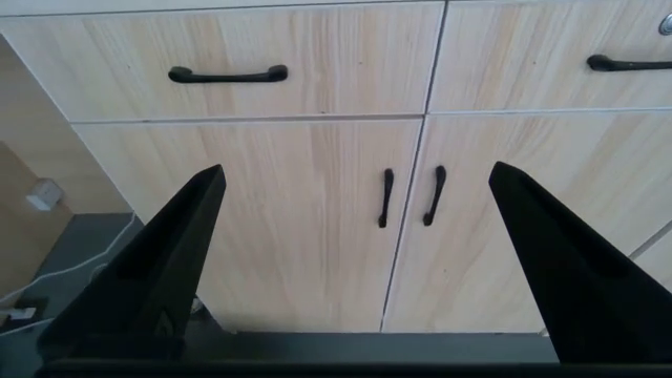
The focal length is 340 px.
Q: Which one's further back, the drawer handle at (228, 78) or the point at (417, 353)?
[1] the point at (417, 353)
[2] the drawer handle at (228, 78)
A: 1
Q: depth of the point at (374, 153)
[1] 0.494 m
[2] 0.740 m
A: 1
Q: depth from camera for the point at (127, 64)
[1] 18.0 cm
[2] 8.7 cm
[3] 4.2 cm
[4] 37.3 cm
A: 4
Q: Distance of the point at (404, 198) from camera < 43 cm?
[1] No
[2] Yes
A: 1
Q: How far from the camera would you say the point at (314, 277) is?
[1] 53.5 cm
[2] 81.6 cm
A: 2
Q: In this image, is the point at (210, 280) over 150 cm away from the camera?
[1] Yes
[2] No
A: 2
